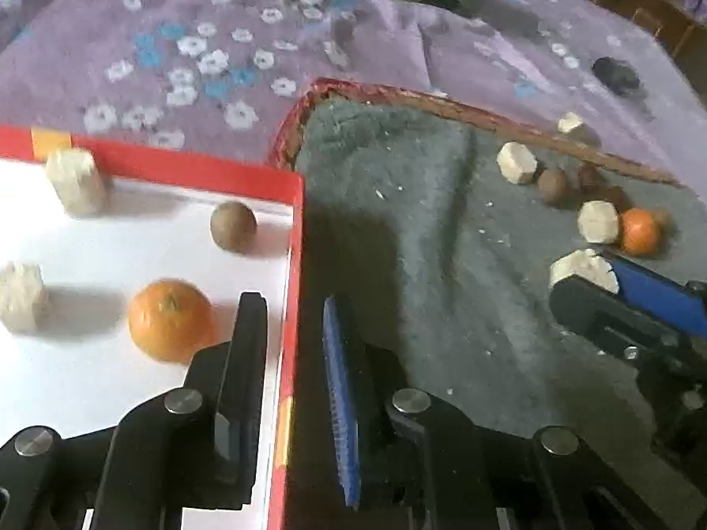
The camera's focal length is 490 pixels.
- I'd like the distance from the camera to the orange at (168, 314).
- 6.9 inches.
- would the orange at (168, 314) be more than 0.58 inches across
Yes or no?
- Yes.
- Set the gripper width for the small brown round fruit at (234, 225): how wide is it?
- 0.9 inches.
